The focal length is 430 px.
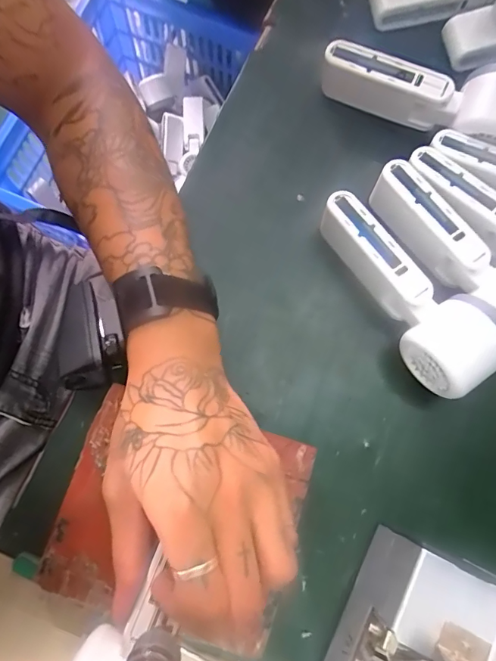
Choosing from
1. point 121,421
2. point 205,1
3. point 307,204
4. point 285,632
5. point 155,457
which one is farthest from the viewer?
point 205,1

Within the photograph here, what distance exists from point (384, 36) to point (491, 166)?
0.538ft

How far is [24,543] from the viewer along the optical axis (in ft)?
0.96

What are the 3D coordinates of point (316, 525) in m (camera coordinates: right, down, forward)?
(0.049, 0.140, 0.304)

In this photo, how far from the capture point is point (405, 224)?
1.076 feet

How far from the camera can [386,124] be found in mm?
380

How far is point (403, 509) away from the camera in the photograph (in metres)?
0.30

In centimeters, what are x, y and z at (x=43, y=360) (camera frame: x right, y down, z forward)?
(-20.4, 3.1, 42.9)

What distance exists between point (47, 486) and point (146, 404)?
13.5 centimetres

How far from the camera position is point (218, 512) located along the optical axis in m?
0.20

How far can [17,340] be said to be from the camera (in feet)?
1.39

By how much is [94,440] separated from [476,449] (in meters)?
0.27

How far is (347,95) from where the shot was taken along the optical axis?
375mm

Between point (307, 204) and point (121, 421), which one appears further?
point (307, 204)

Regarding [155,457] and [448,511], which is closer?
[155,457]

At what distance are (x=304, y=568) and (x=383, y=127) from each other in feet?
1.18

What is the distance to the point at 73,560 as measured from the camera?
256 mm

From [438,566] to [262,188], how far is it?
0.964 feet

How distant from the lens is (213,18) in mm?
765

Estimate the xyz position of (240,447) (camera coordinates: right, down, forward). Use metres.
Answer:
(-0.004, 0.062, 0.225)

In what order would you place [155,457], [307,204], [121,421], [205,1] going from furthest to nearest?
[205,1] → [307,204] → [121,421] → [155,457]

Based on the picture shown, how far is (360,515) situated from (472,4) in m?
0.41
